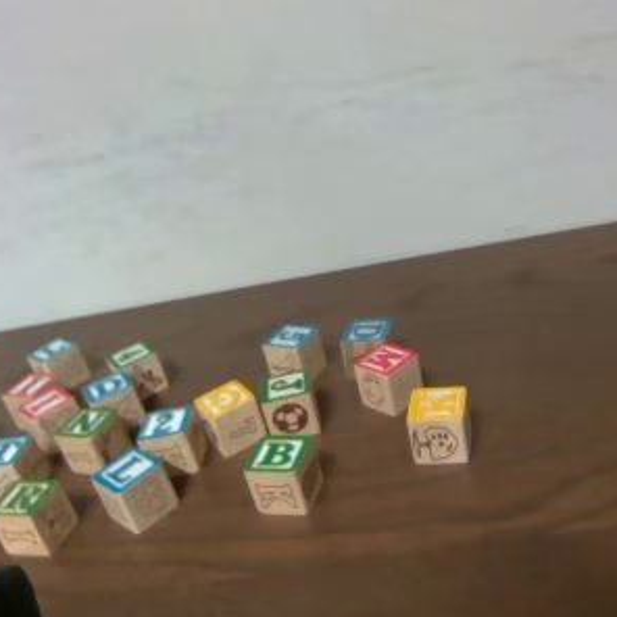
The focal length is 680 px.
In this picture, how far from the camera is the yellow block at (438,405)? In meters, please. 0.366 meters
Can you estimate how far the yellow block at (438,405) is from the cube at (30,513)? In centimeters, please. 22.4 centimeters
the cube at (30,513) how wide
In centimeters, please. 4.5 centimeters
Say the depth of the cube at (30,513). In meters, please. 0.356 meters
